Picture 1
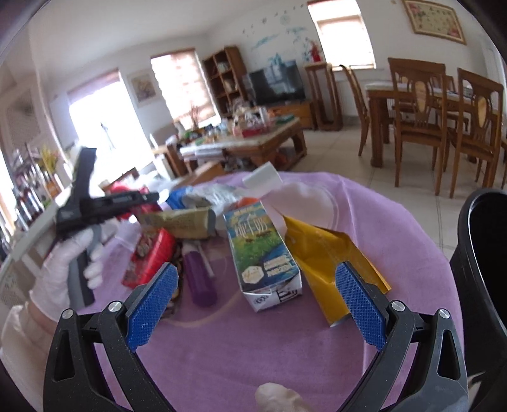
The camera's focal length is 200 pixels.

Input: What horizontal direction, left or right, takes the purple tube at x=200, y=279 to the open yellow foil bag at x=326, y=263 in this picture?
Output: Right
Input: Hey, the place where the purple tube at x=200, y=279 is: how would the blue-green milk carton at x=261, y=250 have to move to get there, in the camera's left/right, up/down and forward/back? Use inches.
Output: 2.1 inches to the left, 1.2 inches down and 0.8 inches forward
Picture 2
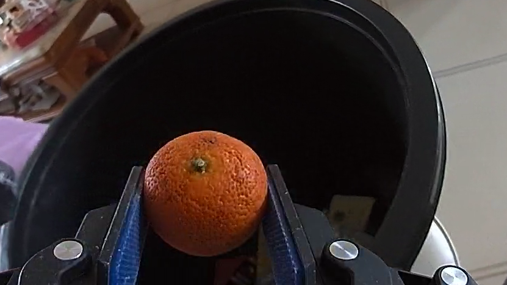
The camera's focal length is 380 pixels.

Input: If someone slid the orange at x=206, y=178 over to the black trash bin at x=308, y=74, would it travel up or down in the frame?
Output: Up
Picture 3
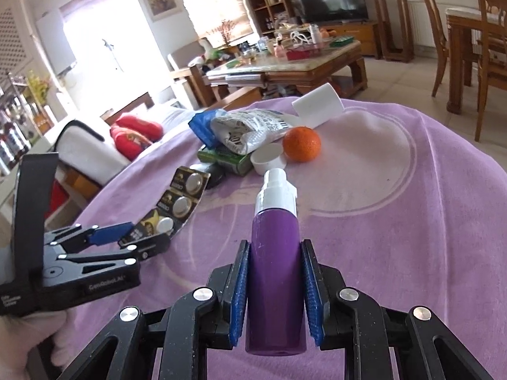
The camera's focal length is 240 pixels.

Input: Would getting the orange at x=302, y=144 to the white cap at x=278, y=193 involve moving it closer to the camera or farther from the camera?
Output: Closer
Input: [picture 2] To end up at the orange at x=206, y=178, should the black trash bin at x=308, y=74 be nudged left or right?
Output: Left
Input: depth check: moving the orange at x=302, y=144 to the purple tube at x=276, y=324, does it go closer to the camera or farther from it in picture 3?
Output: Closer
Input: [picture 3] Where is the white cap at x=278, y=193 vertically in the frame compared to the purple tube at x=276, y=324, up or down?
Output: Up
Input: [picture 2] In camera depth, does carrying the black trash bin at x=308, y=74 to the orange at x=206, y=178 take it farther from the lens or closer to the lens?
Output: Closer
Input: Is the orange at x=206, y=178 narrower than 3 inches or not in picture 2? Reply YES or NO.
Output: YES
